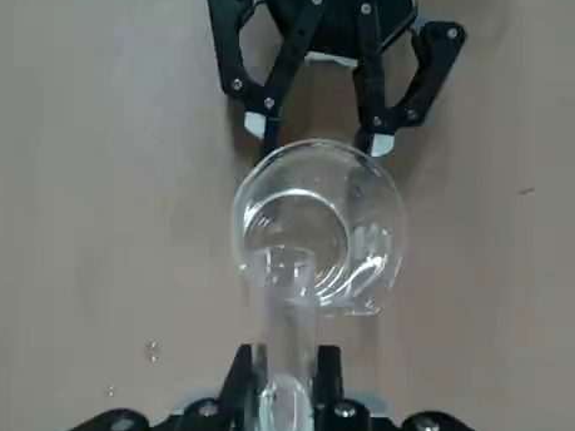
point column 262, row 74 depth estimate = 322 millimetres
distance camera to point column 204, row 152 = 310 millimetres
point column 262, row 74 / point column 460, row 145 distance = 143 millimetres
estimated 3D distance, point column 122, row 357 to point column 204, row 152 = 132 millimetres
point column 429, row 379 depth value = 303 millimetres
